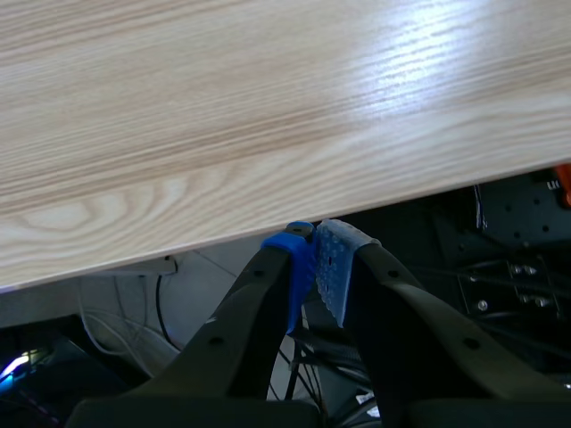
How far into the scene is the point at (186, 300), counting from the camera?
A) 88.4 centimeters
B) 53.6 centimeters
A
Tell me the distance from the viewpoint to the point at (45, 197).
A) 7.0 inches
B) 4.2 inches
A
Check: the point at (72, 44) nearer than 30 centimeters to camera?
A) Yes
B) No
A
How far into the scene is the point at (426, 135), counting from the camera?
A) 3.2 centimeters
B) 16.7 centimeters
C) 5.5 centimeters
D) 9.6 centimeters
B
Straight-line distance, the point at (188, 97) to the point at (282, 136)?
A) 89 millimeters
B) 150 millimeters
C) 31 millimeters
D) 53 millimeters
D
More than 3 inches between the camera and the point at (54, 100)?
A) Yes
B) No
A
